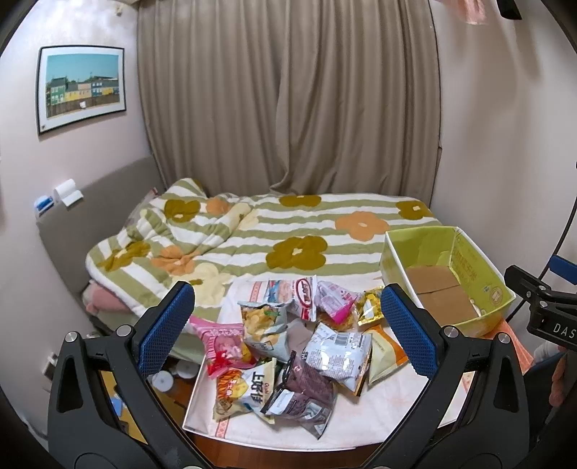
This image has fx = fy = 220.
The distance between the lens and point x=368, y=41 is 1.05 m.
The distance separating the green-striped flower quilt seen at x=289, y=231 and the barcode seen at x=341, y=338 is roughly 0.83 m.
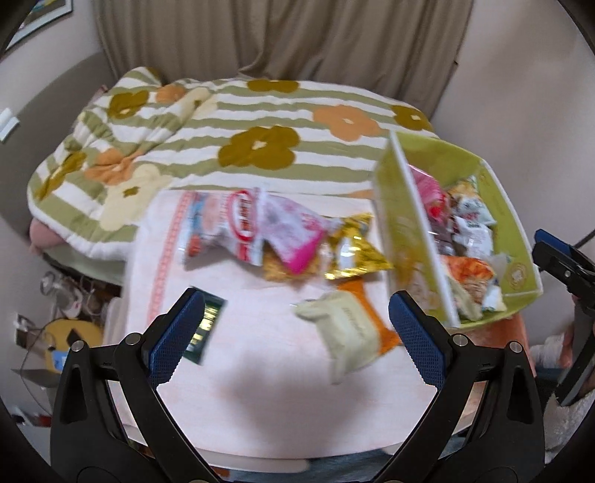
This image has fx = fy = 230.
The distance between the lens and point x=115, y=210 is 0.52 m.
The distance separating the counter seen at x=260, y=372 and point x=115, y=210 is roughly 0.61 m.
